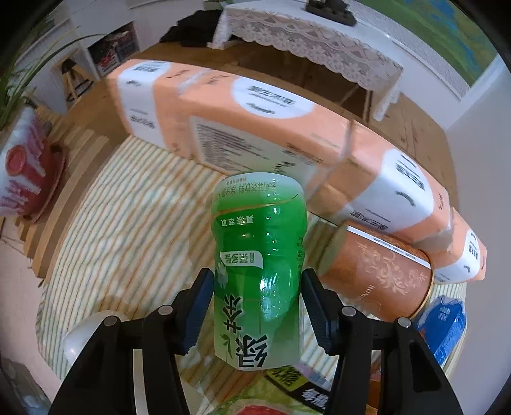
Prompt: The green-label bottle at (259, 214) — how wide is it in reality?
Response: Approximately 4.9 centimetres.

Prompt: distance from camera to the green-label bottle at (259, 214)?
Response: Approximately 10.6 centimetres.

